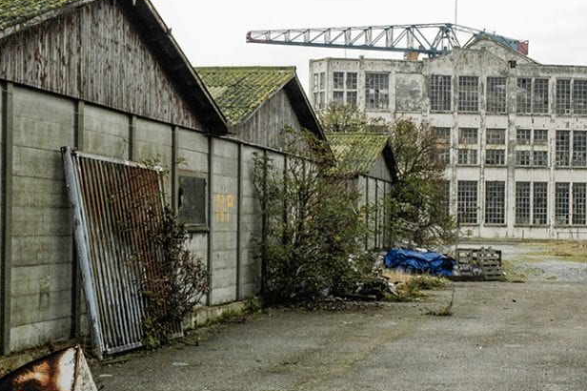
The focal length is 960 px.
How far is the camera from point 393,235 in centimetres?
3527

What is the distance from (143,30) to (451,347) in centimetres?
603

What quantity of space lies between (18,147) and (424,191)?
28.5 metres

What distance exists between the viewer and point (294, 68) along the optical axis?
67.8 ft

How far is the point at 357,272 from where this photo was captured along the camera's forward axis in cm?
1956

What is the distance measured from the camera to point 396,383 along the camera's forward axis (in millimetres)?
9786

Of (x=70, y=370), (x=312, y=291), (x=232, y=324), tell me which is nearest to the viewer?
(x=70, y=370)

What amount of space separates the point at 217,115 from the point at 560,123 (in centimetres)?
5727

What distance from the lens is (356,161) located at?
31.4 m

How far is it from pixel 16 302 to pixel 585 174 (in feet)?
209

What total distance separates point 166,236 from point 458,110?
58.1 metres

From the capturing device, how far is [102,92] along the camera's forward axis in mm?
12021

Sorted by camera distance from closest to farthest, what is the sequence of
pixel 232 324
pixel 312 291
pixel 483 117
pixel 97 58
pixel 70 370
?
pixel 70 370, pixel 97 58, pixel 232 324, pixel 312 291, pixel 483 117

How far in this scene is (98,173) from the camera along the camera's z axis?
11535 mm

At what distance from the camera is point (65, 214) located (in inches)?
437

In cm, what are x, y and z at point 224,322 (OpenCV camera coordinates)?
(-112, 207, 1553)

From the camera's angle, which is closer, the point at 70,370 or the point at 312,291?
the point at 70,370

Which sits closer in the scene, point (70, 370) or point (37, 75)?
point (70, 370)

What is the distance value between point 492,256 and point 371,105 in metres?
43.7

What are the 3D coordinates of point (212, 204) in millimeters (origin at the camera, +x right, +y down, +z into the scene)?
(-1346, 152, 15999)

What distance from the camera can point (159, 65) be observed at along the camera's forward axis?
13887 mm

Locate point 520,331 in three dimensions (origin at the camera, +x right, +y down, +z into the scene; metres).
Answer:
(3.46, 2.07, 14.53)

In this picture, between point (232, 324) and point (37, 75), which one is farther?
point (232, 324)
